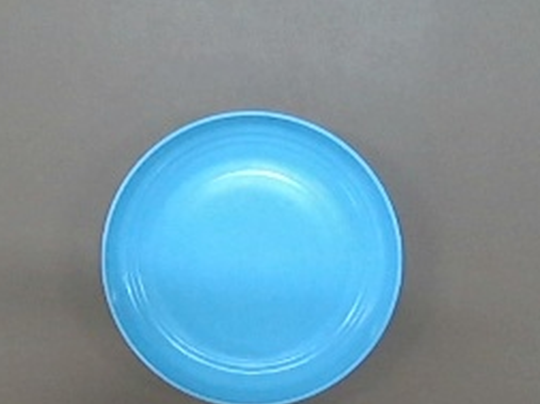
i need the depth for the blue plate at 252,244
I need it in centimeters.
Depth: 56.0 cm.
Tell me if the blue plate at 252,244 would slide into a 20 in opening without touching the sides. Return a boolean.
true
